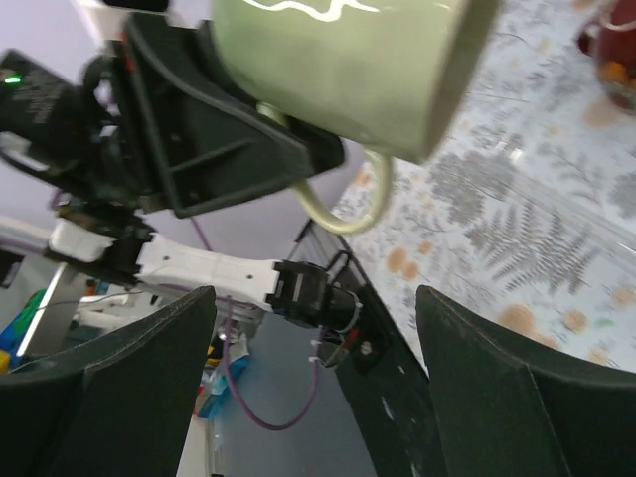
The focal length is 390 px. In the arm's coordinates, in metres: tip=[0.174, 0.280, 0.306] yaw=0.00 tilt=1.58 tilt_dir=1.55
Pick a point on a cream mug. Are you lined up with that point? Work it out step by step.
Cream mug: pixel (376, 72)
Where the gripper would land if lowered straight down: right of the picture
Gap right in the picture: about 0.068 m (measured in the arm's xy plane; from this camera angle, the point appears left of the landing spot)
Gap up in the picture: about 0.030 m
Picture right, in the arm's axes = (cos(yaw), sin(yaw)) = (cos(0.00), sin(0.00)) = (1.000, 0.000)
Picture up, in the arm's axes = (-sin(yaw), cos(yaw)) = (0.000, 1.000)
Move = gap right * picture right + gap up * picture up = 0.068 * (1.000, 0.000) + 0.030 * (0.000, 1.000) = (0.068, 0.030) m
New position = tip + move = (0.174, 0.280) + (0.068, 0.030) = (0.242, 0.310) m
Length of the move = sqrt(0.068^2 + 0.030^2) = 0.074 m
Lined up (within 0.02 m)? 0.074 >= 0.02, so no
